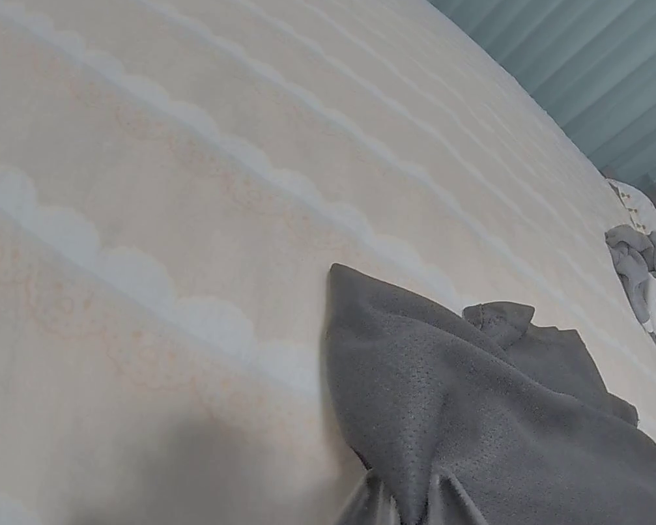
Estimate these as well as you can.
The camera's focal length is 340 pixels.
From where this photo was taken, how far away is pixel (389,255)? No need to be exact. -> 16 centimeters
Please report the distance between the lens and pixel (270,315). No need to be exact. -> 12 centimeters
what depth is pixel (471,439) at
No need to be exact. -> 10 centimeters
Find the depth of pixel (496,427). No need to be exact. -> 11 centimeters
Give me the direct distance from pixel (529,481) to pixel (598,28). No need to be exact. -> 167 centimeters
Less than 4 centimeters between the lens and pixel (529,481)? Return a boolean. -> false
